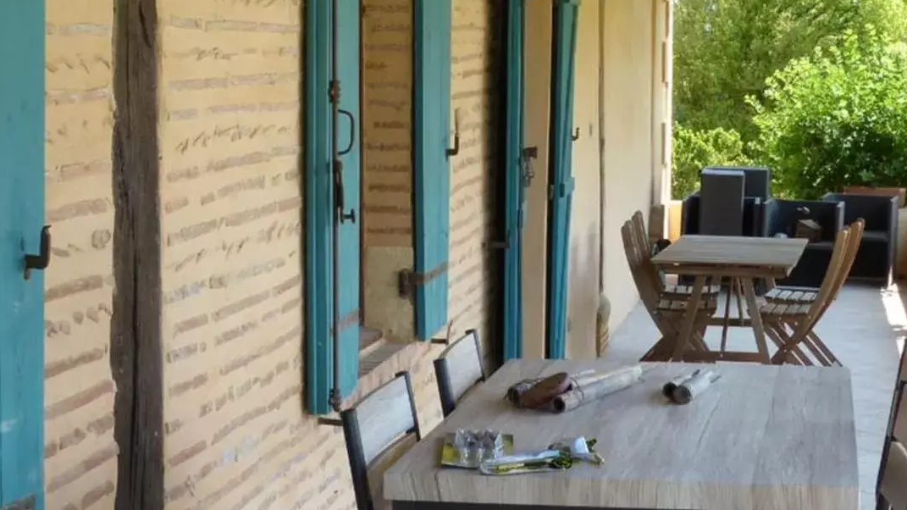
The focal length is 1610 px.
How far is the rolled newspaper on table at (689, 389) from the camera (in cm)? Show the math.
Endpoints: (663, 396), (717, 373)
True size: about 12.1 cm
Apparent size = sqrt((717 - 663)^2 + (396 - 373)^2) = 59 px
Distance = focal length * true size / apparent size = 1610 * 12.1 / 59 = 330.2 cm
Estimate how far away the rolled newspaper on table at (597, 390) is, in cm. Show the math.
Endpoints: (551, 405), (642, 367)
True size: about 20.5 cm
Apparent size = sqrt((642 - 551)^2 + (405 - 367)^2) = 99 px
Distance = focal length * true size / apparent size = 1610 * 20.5 / 99 = 333.4 cm
